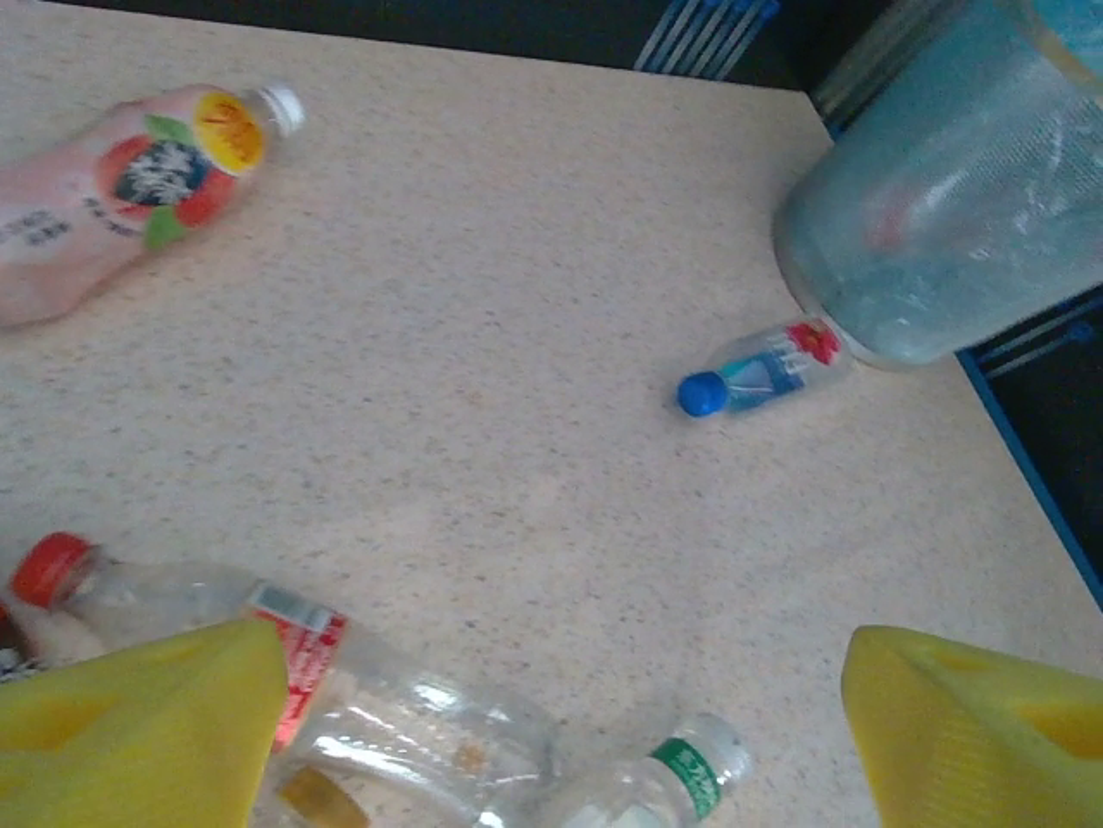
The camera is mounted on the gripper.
The physical width of the blue-capped bottle @ (755, 371) comes out to five centimetres.
The estimated depth of the blue-capped bottle @ (755, 371) from the camera is forty-eight centimetres.
distance from the blue-capped bottle @ (755, 371) to the orange label @ (228, 130) is roughly thirty-six centimetres
